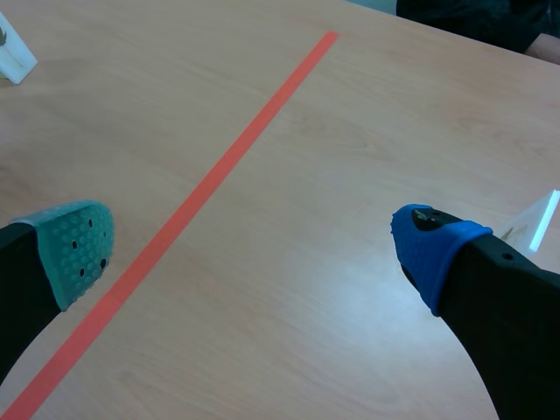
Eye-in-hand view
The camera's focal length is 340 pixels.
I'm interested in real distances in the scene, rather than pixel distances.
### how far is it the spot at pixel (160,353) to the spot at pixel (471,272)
28.1 cm.

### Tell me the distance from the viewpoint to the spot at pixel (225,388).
27.8 cm.

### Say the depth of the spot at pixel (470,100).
46.2 cm.

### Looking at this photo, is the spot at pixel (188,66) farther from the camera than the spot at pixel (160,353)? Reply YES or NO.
YES.

